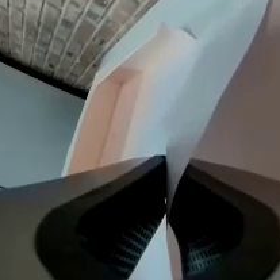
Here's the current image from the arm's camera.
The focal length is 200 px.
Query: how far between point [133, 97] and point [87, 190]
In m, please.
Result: Close to 0.276 meters.
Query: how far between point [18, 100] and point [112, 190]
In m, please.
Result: Close to 0.971 meters.
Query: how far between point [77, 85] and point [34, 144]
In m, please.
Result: Close to 0.374 meters.
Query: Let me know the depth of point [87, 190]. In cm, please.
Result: 8.4 centimeters from the camera.
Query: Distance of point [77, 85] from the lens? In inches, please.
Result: Depth: 42.1 inches.
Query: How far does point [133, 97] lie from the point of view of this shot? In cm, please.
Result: Around 34.5 centimeters.
